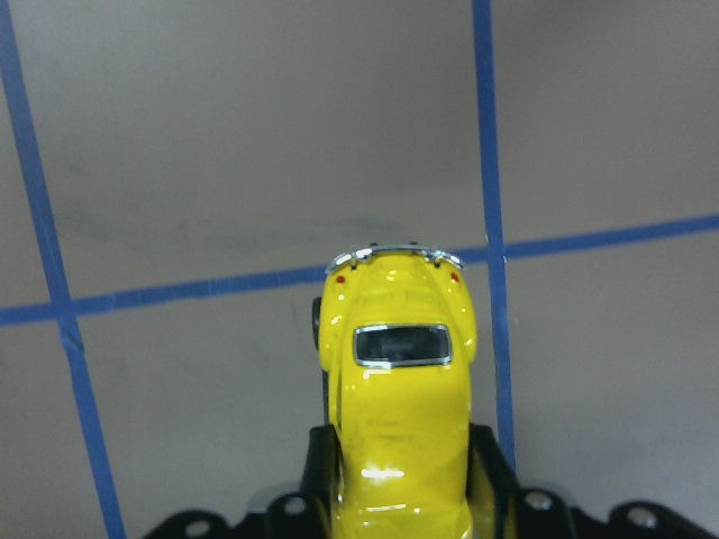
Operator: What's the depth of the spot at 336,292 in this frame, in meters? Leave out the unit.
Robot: 0.159
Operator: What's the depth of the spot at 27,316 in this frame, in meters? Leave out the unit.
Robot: 0.293
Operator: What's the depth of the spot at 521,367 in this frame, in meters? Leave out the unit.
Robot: 0.341
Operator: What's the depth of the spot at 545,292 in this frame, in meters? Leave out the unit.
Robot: 0.334
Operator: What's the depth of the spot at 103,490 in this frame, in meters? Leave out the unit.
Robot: 0.318
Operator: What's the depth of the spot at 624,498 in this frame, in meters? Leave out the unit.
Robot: 0.373
